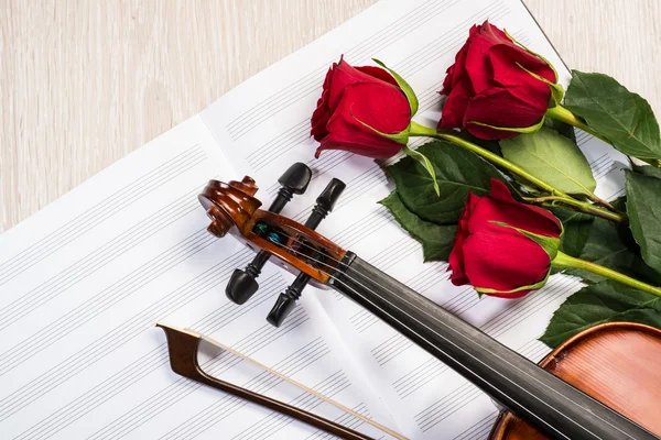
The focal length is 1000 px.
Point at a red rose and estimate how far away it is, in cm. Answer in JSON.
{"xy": [504, 244], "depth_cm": 57.3}
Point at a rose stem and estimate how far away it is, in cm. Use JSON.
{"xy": [515, 171], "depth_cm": 63.3}
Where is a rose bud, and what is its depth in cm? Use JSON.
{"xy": [497, 87], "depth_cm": 58.1}
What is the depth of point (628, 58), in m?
0.70
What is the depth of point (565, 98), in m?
0.62
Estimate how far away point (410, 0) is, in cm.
69.3
